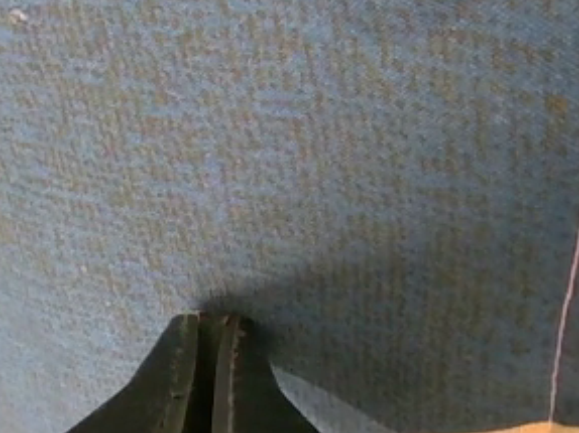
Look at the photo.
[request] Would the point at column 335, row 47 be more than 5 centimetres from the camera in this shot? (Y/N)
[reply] Y
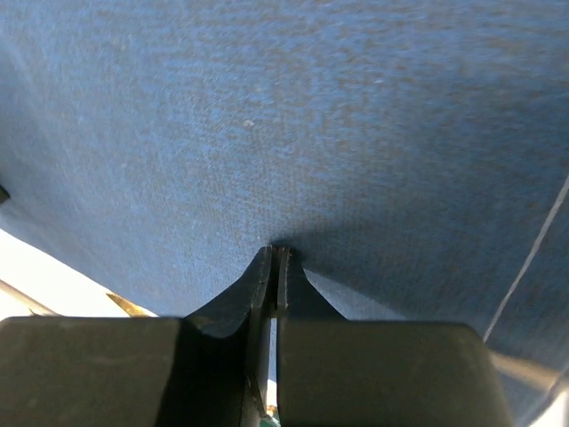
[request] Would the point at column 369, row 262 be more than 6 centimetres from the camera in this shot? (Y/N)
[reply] Y
